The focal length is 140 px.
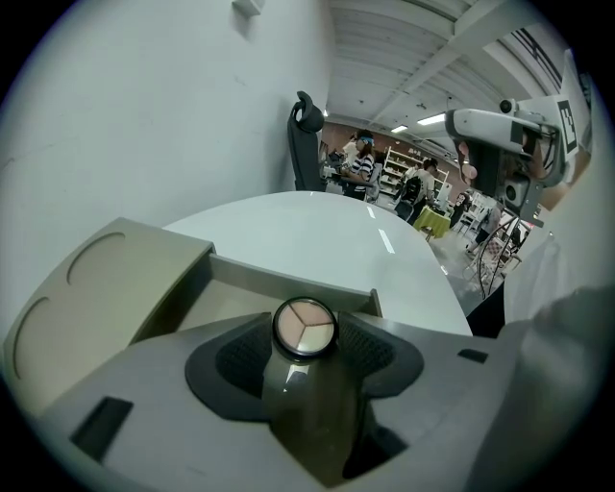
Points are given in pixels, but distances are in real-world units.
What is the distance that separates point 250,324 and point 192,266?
6.8cm

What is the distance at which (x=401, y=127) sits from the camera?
2993 mm

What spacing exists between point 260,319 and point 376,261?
19.2 centimetres

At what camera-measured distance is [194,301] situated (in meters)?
0.105

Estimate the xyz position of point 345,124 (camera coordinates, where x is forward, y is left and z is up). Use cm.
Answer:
(336.5, -107.8, 345.2)

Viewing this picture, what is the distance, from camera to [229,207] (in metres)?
0.289

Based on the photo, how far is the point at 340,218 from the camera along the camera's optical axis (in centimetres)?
32.8

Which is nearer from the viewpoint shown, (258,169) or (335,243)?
(335,243)

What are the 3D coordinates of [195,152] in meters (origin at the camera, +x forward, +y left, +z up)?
(0.246, 0.254, 0.210)

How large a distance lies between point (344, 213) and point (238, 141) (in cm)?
39.3

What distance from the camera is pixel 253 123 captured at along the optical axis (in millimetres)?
397

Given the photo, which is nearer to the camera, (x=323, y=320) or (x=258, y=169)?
(x=323, y=320)

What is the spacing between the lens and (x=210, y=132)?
0.852ft

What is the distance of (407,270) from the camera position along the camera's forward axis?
208mm

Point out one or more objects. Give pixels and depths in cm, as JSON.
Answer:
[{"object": "round compact", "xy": [304, 325], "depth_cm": 9.5}, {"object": "single beige box", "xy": [286, 281], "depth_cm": 11.5}]

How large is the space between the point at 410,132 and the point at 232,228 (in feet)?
17.356

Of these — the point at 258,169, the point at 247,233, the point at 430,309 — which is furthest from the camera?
the point at 258,169

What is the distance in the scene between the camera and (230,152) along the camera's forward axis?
355mm
